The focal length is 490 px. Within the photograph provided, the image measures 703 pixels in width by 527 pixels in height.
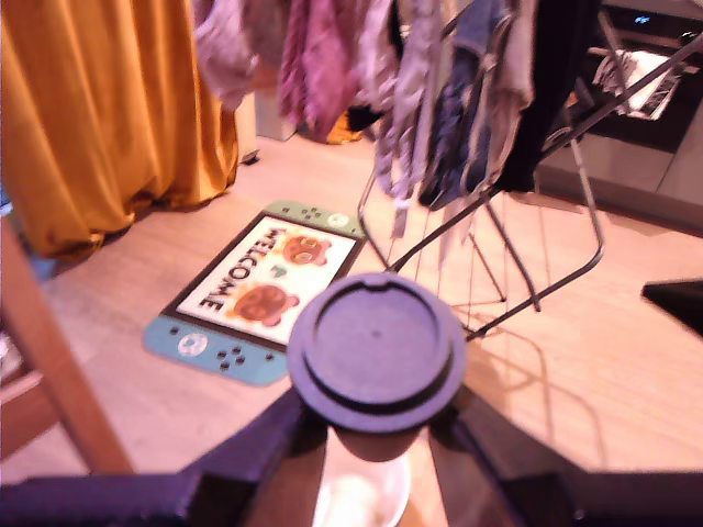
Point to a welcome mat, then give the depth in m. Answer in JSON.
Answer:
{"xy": [258, 290], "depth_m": 1.572}

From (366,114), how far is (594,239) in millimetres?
1586

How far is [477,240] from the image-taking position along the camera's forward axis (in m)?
1.89

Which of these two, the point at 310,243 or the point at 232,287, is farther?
the point at 310,243

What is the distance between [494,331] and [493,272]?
0.29m

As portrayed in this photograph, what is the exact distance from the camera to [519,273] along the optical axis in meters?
1.75

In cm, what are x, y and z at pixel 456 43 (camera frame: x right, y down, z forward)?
(10.7, -23.7, 52.5)

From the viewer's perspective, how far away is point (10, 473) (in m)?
1.06

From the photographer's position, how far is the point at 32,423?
0.40 m

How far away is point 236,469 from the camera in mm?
78

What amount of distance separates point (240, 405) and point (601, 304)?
1193 millimetres

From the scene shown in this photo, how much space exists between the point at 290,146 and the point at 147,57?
961 mm

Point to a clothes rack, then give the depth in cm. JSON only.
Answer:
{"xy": [445, 226], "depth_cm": 87.7}

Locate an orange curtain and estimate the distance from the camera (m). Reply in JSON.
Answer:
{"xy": [109, 109], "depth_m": 1.503}

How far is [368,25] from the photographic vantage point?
0.53 m

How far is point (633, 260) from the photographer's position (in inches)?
73.04

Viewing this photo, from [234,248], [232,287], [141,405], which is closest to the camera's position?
[141,405]

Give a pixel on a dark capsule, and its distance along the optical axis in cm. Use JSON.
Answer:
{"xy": [376, 349], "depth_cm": 9.5}

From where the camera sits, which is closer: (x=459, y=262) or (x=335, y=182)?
(x=459, y=262)

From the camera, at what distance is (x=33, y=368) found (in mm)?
390

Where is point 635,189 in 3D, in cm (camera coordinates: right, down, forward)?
(114.6, -32.0, 203.7)
